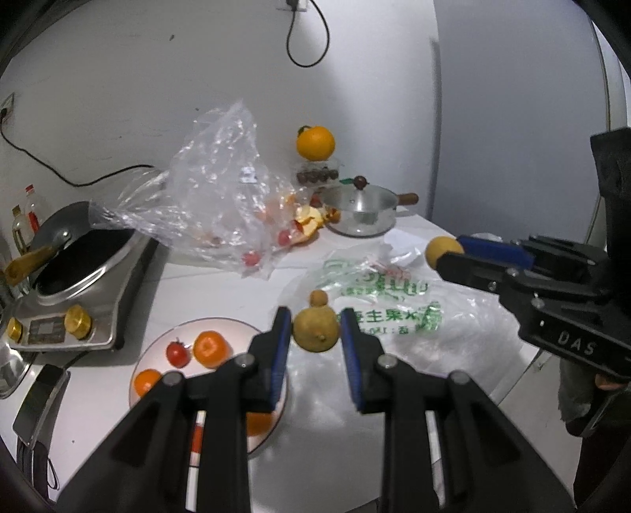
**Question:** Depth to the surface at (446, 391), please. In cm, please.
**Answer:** About 6 centimeters.

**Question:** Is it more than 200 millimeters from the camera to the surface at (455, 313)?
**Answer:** yes

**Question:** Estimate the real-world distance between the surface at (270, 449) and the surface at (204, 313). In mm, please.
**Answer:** Somewhere around 216 millimeters.

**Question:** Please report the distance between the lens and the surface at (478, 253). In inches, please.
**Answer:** Roughly 5 inches.

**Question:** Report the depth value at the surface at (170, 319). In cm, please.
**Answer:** Looks like 31 centimeters.

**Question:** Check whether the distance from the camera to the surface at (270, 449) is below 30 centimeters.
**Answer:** yes

